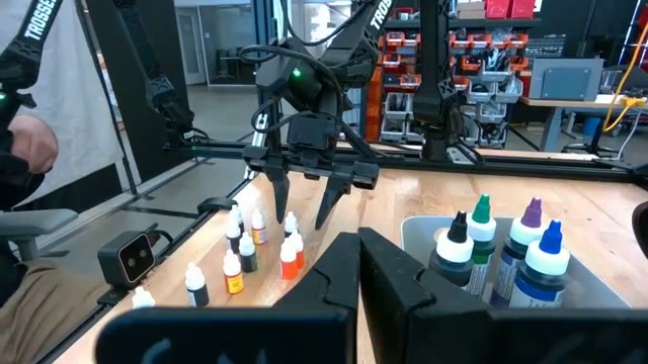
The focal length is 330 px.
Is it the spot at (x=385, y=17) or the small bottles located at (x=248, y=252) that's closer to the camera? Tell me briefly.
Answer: The small bottles located at (x=248, y=252), it seems.
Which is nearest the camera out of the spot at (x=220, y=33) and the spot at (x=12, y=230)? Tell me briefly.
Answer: It's the spot at (x=12, y=230).
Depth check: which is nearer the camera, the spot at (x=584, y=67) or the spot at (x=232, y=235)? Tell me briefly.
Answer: It's the spot at (x=232, y=235).
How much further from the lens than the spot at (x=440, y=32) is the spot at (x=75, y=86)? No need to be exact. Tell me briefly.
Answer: Around 1453 mm deeper.
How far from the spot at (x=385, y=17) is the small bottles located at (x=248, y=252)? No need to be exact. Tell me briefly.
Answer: About 378 mm, straight-line.
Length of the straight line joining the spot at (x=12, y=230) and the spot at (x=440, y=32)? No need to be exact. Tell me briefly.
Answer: 825 mm
